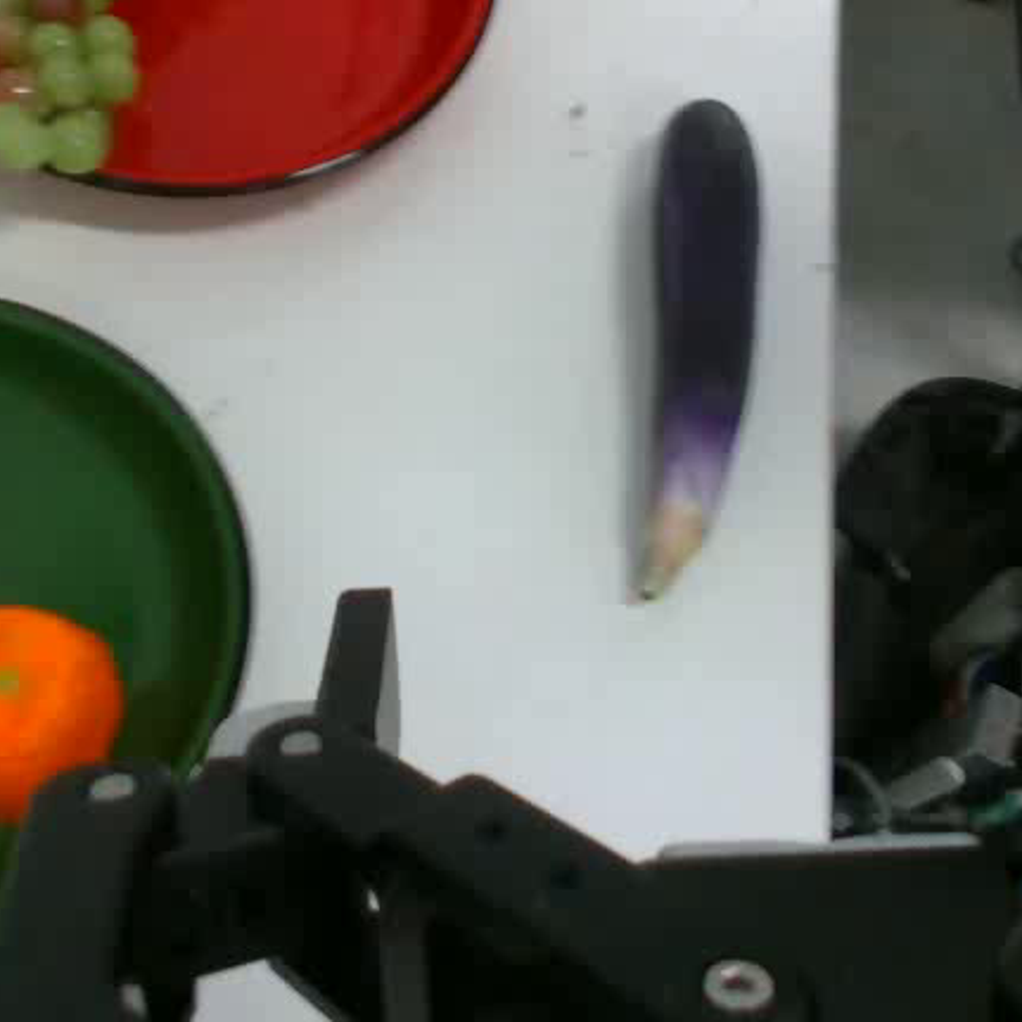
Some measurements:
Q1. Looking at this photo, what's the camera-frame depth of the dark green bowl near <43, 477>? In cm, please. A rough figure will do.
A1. It's about 48 cm away.

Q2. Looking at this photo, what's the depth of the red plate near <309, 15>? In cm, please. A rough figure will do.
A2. It's about 58 cm away.

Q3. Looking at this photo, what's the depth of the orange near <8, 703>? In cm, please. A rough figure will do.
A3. It's about 41 cm away.

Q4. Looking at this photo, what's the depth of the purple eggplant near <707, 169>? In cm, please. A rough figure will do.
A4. It's about 53 cm away.

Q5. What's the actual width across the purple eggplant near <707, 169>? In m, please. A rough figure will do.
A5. About 0.03 m across.

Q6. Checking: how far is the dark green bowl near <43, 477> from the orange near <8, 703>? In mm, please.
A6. Just about 96 mm.

